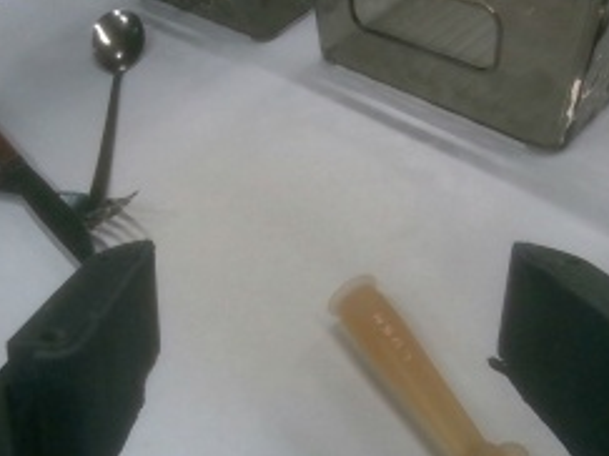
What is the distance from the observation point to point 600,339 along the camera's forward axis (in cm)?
7.7

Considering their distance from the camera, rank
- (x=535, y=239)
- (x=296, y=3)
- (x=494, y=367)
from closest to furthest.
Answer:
1. (x=494, y=367)
2. (x=535, y=239)
3. (x=296, y=3)

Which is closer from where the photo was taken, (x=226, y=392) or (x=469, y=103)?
(x=226, y=392)

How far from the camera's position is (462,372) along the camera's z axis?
7.43 inches

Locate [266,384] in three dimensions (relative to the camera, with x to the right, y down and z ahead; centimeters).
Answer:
(-1.4, 5.7, 19.5)

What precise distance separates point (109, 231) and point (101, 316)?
200 mm

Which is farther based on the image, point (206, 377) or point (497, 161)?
point (497, 161)

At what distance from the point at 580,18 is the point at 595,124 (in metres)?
0.073

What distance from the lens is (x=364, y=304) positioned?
20.5 centimetres

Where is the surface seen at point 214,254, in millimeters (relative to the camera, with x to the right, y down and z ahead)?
(-40, 12, 239)

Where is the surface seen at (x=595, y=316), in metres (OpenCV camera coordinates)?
(0.040, 0.012, 0.077)

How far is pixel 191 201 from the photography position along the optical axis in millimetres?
264

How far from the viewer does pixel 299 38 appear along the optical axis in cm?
34.8

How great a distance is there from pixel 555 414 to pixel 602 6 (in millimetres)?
168

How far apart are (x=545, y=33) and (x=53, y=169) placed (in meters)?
0.249

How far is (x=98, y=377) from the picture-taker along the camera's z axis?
6.8 centimetres

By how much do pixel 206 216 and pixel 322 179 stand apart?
5.7 centimetres

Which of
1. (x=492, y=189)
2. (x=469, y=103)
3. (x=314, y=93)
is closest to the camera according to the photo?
(x=492, y=189)

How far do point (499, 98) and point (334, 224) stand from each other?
0.093 m

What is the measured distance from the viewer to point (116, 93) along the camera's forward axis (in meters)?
0.336

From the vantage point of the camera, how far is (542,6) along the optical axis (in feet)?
0.677

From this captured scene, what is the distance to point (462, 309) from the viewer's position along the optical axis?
20.5cm

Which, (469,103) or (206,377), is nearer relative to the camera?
(206,377)
